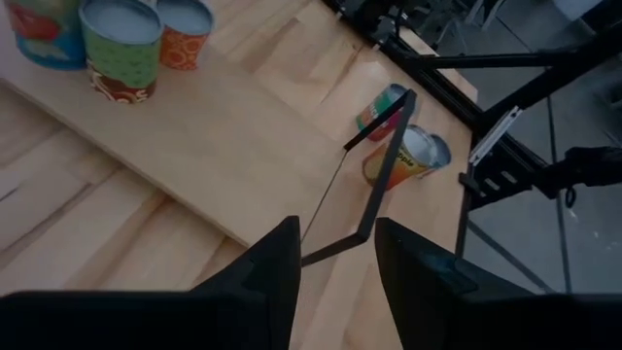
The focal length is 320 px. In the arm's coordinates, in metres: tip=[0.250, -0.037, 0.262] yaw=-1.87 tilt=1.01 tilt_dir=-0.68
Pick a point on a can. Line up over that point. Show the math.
Can: pixel (121, 23)
Going straight down, the gripper lands at: (185, 322)
Gap right in the picture ≈ -0.126 m
Gap up in the picture ≈ 0.222 m
Picture right, in the arm's axes = (cos(yaw), sin(yaw)) = (cos(-1.87), sin(-1.87)) = (-0.295, -0.956)
Picture up, in the arm's axes = (-sin(yaw), cos(yaw)) = (0.956, -0.295)
Move = gap right × picture right + gap up × picture up = -0.126 × (-0.295, -0.956) + 0.222 × (0.956, -0.295) = (0.249, 0.055) m
Target = tip + move = (0.250, -0.037) + (0.249, 0.055) = (0.499, 0.018) m
Length of the move = √(0.249² + 0.055²) = 0.255 m
Lined up before the move (within 0.02 m)? 0.255 ≥ 0.02, so no
